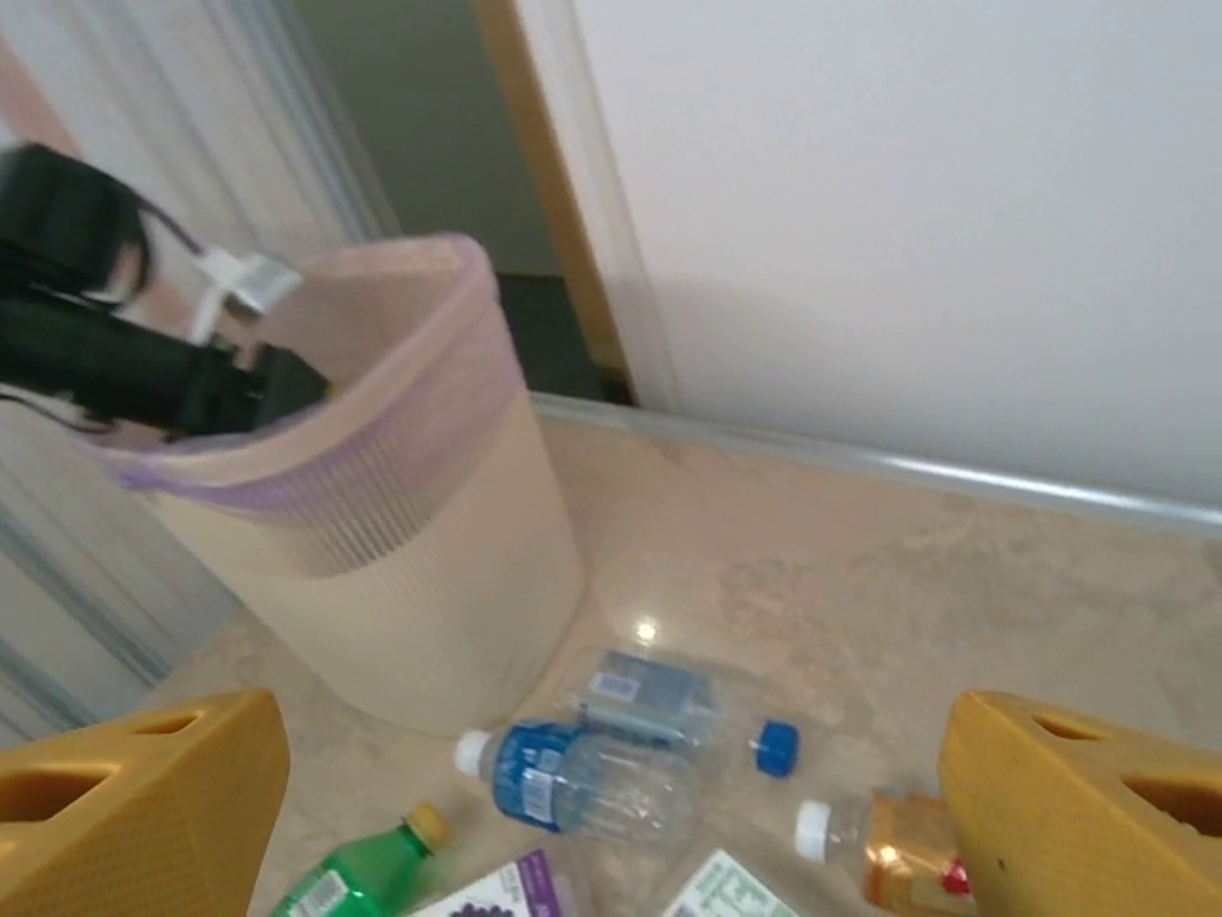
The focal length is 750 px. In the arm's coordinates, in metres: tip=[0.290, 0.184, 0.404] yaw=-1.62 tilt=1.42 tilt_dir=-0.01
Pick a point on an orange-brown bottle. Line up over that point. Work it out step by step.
Orange-brown bottle: pixel (902, 853)
Where the gripper would land: below the picture
Gap right in the picture ≈ 0.062 m
Gap up in the picture ≈ 0.137 m
Picture right, in the arm's axes = (cos(yaw), sin(yaw)) = (cos(-1.62), sin(-1.62)) = (-0.049, -0.999)
Picture up, in the arm's axes = (-sin(yaw), cos(yaw)) = (0.999, -0.049)
Move = gap right × picture right + gap up × picture up = 0.062 × (-0.049, -0.999) + 0.137 × (0.999, -0.049) = (0.134, -0.069) m
New position = tip + move = (0.290, 0.184) + (0.134, -0.069) = (0.424, 0.115) m
Length of the move = √(0.134² + (-0.069)²) = 0.151 m
Lined up already (within 0.02 m)? 0.151 ≥ 0.02, so no
